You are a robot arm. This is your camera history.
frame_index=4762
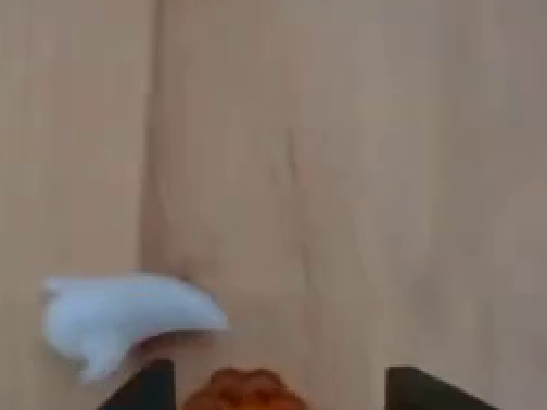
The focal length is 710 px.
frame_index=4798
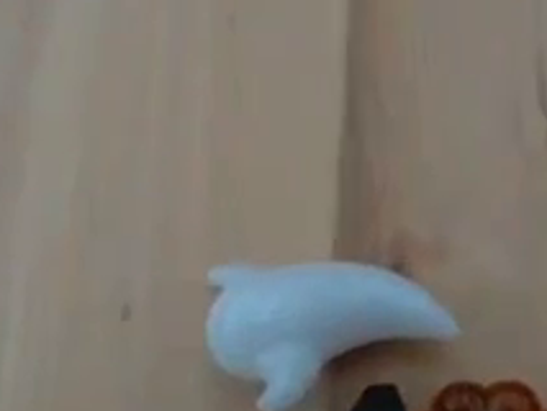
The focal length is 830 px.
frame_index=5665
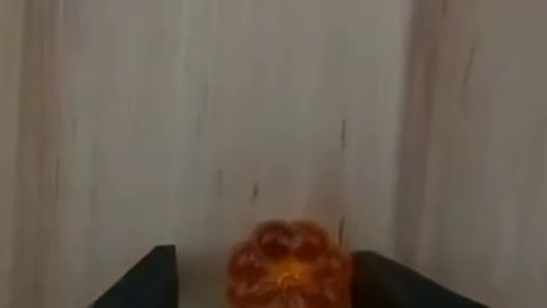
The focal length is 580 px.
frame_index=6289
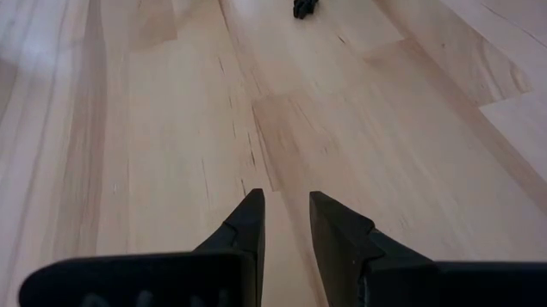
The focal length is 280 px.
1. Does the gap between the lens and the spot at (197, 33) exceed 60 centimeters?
No.
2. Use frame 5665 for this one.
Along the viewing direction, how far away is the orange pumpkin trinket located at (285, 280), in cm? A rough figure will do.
Approx. 10 centimeters.
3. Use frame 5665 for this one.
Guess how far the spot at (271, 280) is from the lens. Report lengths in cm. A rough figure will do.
Approx. 10 centimeters.
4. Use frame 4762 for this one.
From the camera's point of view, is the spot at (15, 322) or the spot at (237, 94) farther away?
The spot at (237, 94).
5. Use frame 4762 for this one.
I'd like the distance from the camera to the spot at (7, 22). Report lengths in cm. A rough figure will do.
Approx. 16 centimeters.
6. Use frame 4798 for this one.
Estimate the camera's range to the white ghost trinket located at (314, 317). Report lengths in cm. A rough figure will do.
Approx. 11 centimeters.
